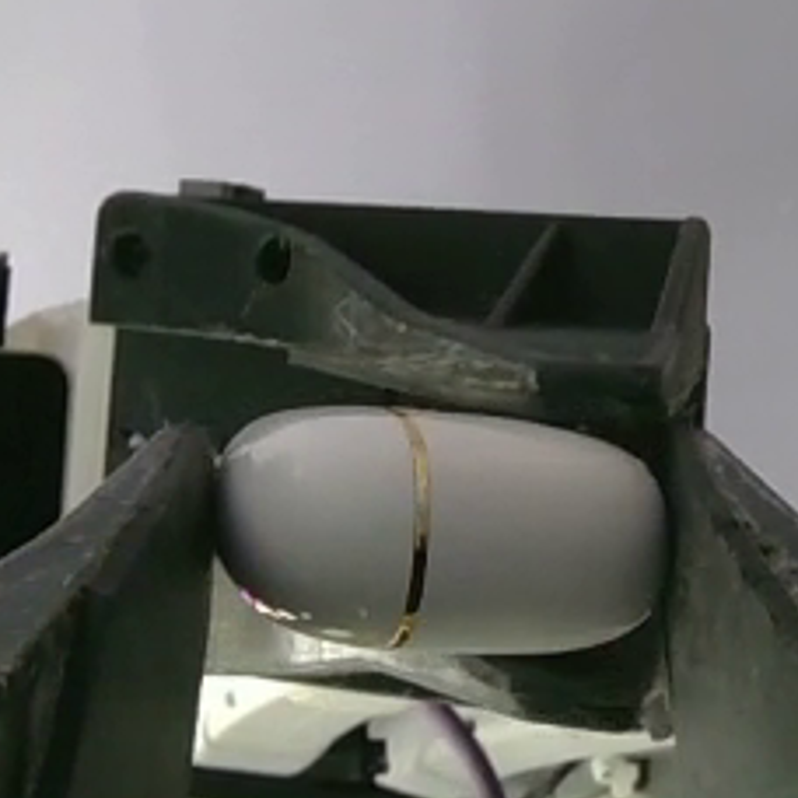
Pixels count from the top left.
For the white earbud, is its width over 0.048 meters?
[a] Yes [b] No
[b] No
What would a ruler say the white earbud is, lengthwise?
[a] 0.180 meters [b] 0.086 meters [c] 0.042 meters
[c] 0.042 meters
